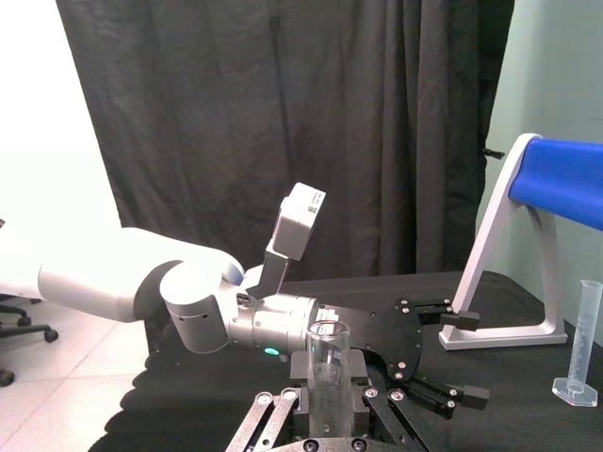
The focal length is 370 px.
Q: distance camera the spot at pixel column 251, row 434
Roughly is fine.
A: 0.13 metres
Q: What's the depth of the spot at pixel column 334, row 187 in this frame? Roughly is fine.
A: 1.14 metres
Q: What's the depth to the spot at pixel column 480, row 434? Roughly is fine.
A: 0.36 metres
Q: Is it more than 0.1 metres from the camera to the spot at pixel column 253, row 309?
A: Yep
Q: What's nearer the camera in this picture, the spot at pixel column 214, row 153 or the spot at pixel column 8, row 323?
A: The spot at pixel column 214, row 153
